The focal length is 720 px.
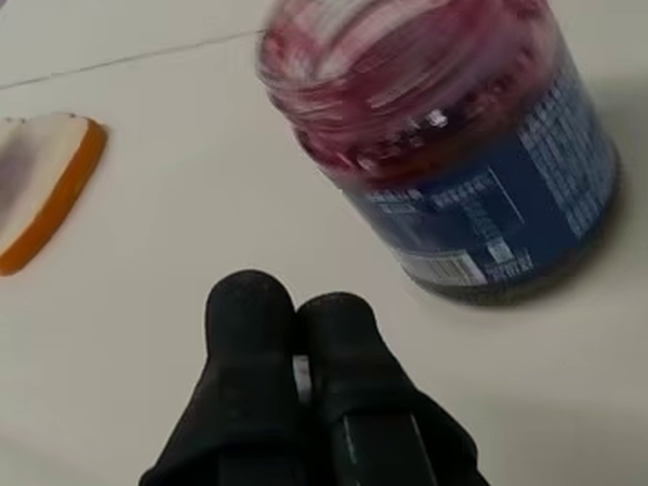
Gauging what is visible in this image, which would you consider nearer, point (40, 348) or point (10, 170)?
point (40, 348)

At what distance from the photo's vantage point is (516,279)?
179 millimetres

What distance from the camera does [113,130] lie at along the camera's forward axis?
38.0cm

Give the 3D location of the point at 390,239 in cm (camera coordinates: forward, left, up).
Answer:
(18.0, -1.6, 0.1)

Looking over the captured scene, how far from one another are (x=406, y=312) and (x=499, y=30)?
84 millimetres

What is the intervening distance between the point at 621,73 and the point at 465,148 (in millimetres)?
89

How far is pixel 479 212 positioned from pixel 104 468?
15.4 centimetres

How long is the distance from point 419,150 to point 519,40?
29mm

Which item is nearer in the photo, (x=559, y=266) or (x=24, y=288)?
(x=559, y=266)

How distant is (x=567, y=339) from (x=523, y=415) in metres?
0.021

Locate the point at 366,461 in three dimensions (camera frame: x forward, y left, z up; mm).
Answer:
(66, -4, -20)

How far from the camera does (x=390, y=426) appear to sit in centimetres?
7.1

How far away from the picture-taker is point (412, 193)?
0.158 m

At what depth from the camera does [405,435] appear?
7.0 cm

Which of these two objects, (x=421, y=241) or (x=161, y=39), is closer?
(x=421, y=241)

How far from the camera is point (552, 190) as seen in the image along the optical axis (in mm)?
164

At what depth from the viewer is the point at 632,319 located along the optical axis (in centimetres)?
17.1

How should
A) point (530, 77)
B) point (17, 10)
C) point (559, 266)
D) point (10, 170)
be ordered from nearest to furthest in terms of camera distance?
point (530, 77) < point (559, 266) < point (10, 170) < point (17, 10)

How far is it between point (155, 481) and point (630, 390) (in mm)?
126

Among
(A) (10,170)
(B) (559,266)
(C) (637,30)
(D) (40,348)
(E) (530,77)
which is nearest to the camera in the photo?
(E) (530,77)

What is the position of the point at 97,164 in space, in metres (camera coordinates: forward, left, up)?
(0.369, 0.120, 0.042)

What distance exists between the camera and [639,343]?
0.548 feet

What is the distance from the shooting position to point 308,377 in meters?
0.088
